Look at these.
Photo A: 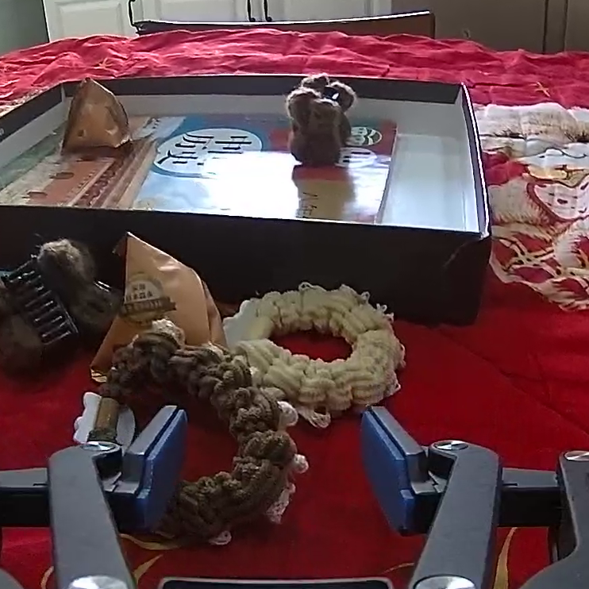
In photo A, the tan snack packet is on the left.
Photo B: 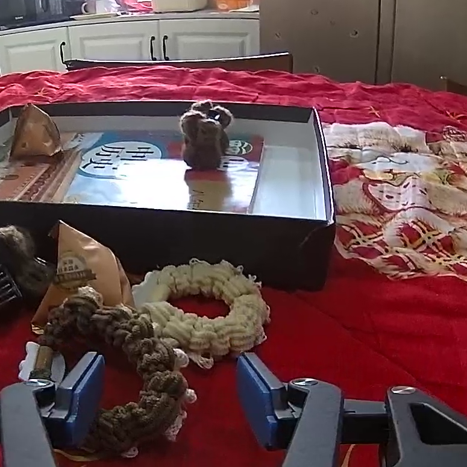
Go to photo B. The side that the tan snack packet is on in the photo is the left.
